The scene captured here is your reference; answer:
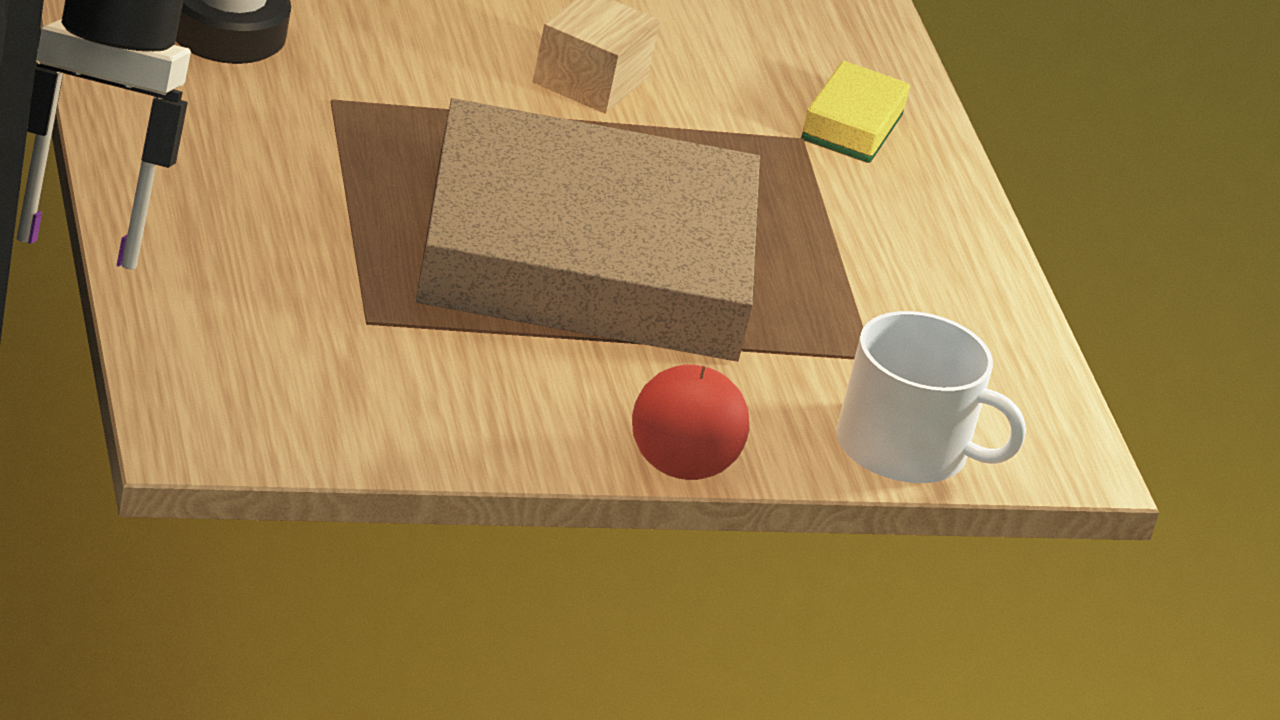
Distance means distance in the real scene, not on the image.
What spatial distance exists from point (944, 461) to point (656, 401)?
214 millimetres

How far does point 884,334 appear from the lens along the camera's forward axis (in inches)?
117.04

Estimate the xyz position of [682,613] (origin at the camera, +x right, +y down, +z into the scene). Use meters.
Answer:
(0.037, 0.220, 3.796)

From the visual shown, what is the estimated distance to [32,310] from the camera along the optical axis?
398.6 centimetres

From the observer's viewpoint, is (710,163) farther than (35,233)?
Yes

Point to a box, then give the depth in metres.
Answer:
(592,230), 3.031 metres

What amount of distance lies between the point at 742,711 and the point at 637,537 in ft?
0.79

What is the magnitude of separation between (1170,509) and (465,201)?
1229 mm

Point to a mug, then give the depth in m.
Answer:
(920, 399), 2.905 m

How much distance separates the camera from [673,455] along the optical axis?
2860 mm

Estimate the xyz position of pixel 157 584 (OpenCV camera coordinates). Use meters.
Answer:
(-0.408, 0.190, 3.693)

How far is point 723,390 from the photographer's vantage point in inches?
112.92

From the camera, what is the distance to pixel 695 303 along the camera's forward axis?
2.99 metres

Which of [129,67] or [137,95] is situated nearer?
[129,67]

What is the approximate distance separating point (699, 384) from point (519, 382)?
5.93 inches

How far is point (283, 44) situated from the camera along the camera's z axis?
10.654 feet

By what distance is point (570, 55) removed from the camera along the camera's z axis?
3254 mm

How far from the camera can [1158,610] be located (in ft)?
12.90

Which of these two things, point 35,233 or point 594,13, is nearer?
point 35,233
